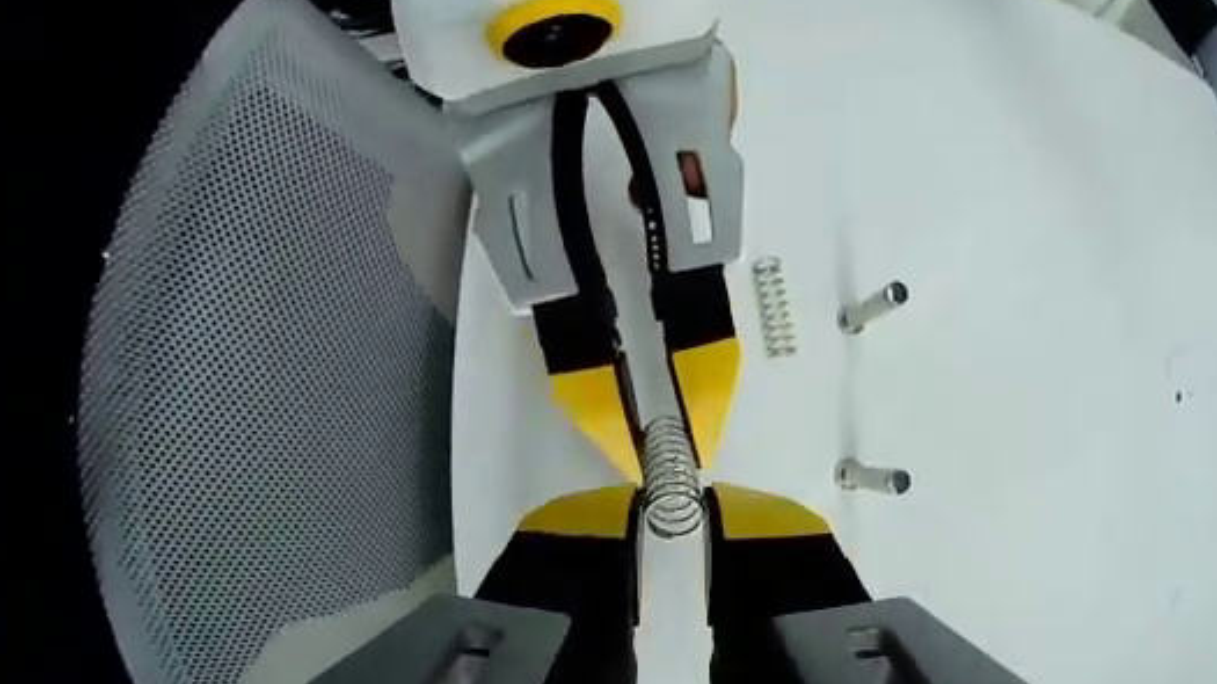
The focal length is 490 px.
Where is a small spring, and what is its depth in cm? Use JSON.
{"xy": [780, 339], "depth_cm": 25.3}
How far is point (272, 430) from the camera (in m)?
0.157
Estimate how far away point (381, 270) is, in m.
0.227
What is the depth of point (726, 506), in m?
0.100
